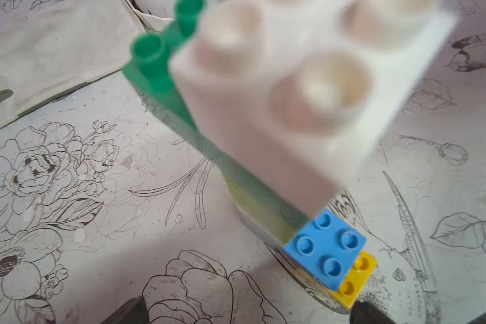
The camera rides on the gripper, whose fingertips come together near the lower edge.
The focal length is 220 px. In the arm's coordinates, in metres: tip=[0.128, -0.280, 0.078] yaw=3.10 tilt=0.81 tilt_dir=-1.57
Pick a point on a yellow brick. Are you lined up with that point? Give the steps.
Yellow brick: at (362, 269)
Where the gripper would land if lowered vertically: (255, 296)
Error right in the image ≈ 0.063 m
Error up in the image ≈ 0.017 m
Image right, in the arm's axes = (cos(yaw), sin(yaw)) = (cos(3.10), sin(3.10)) = (-0.999, 0.042)
Image up, in the arm's axes = (-sin(yaw), cos(yaw)) = (-0.042, -0.999)
Move = error right * image right + error up * image up = 0.063 * (-0.999, 0.042) + 0.017 * (-0.042, -0.999) = (-0.064, -0.014) m
Target = tip + move = (0.128, -0.280) + (-0.064, -0.014) = (0.064, -0.294) m
Length of the move = sqrt((-0.064)^2 + (-0.014)^2) = 0.066 m
Lined up (within 0.02 m)? 0.066 >= 0.02, so no
